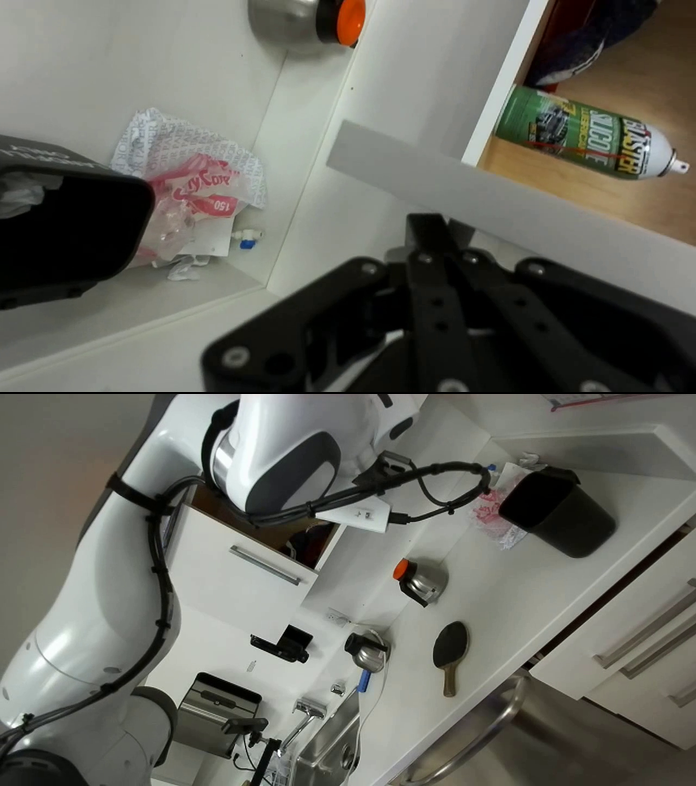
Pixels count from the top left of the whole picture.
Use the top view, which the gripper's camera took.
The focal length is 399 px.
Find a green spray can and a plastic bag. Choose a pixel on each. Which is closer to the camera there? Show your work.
Green spray can: at (587, 133), depth ≈ 42.2 cm
Plastic bag: at (200, 186), depth ≈ 65.6 cm
Compare the depths: 42.2 < 65.6
Closer to the camera: green spray can
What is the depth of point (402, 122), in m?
0.813
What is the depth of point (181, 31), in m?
0.629
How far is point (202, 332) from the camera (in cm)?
65.0
